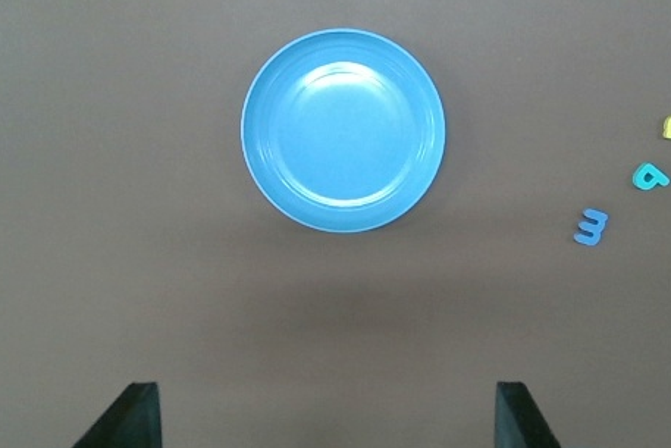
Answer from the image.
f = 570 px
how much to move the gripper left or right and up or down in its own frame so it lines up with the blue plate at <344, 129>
left 1.2 cm and up 7.6 cm
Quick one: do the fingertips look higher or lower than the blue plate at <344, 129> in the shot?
lower
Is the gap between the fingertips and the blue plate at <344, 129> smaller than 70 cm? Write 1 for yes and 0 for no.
1
